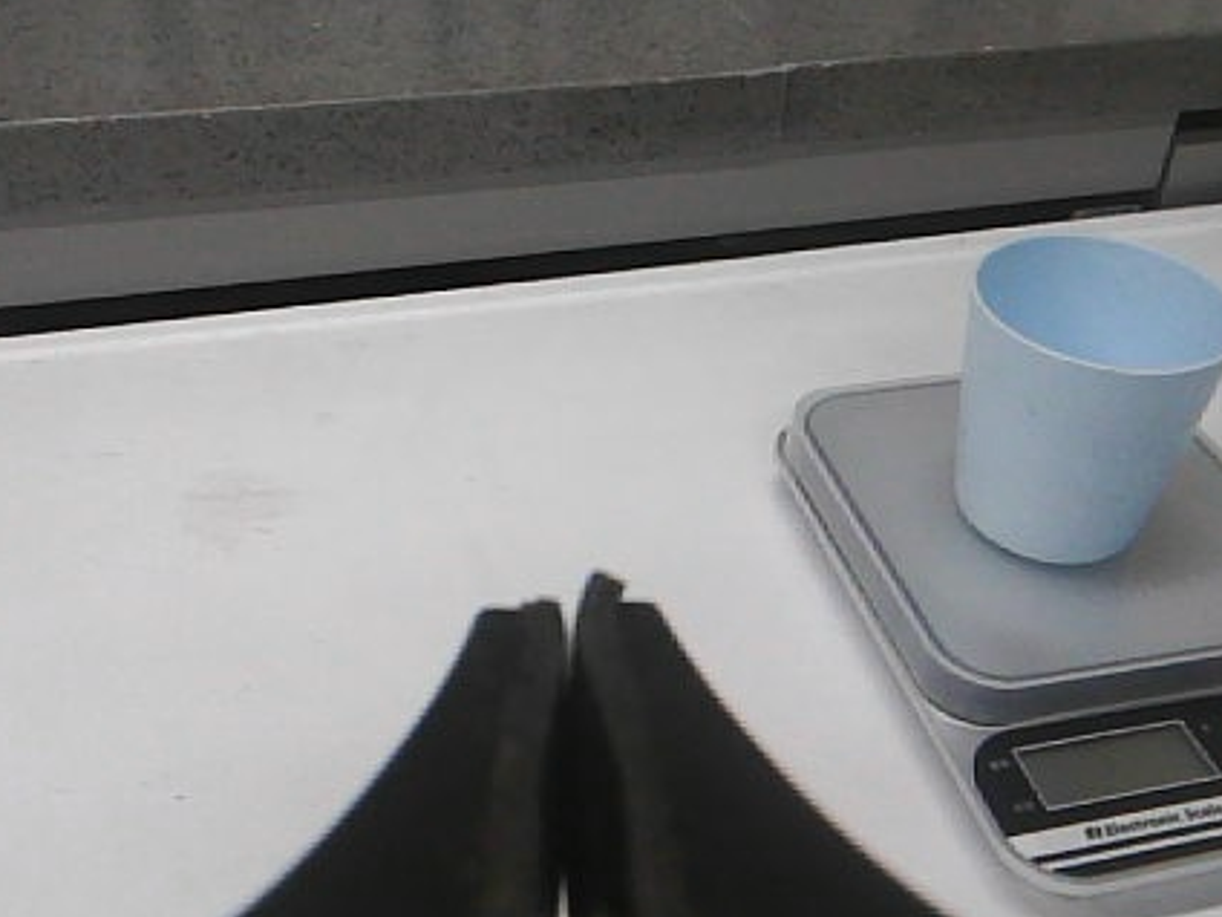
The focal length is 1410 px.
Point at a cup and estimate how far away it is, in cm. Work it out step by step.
Pixel: (1038, 405)
Opposite edges: (1044, 562), (1123, 243)
Size in the image = sqrt((1123 - 1044)**2 + (562 - 243)**2) = 329 px
Actual size ~ 10.2 cm
Distance = focal length * actual size / size in the image = 1410 * 10.2 / 329 = 43.7 cm
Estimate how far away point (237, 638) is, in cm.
45.8
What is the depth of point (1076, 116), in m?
0.664
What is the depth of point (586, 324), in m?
0.616
